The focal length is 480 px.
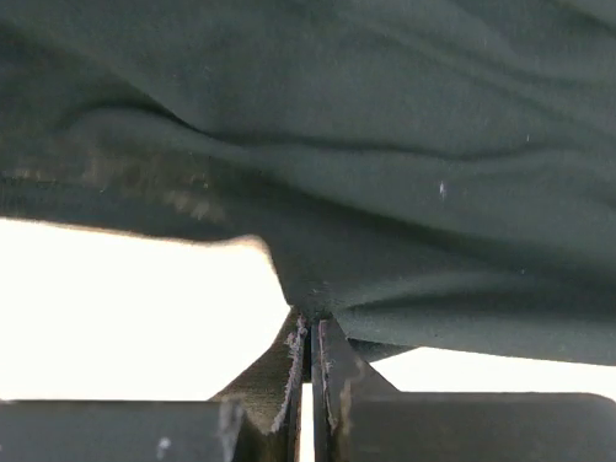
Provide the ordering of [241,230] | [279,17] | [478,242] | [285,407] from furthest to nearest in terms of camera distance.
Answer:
[478,242]
[241,230]
[279,17]
[285,407]

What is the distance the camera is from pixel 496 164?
0.204 meters

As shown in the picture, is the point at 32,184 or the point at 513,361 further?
the point at 513,361

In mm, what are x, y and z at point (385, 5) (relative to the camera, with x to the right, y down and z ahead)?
(25, -73, 160)

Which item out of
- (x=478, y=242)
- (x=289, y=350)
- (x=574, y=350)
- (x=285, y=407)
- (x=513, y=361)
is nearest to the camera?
(x=285, y=407)

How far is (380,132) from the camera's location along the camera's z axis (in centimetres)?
18.7

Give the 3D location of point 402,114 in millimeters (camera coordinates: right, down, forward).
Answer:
(36, -44, 185)

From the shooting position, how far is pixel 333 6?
0.522 feet

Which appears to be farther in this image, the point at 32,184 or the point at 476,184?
the point at 476,184

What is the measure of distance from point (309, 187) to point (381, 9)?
0.068 metres

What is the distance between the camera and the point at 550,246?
22.8 cm

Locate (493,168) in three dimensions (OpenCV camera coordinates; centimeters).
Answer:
(7.9, -2.6, 20.4)

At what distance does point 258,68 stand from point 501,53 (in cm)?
8.8

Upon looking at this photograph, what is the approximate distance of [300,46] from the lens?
166mm

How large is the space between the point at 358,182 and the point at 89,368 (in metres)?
0.138

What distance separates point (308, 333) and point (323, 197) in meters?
0.089

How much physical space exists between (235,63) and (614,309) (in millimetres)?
230

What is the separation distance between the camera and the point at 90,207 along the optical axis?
6.89 inches

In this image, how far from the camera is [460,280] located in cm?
22.0

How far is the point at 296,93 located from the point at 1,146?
10.0 centimetres

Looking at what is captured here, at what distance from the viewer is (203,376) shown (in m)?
0.223

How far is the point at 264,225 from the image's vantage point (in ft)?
0.641

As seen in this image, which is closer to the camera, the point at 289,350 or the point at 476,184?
the point at 289,350
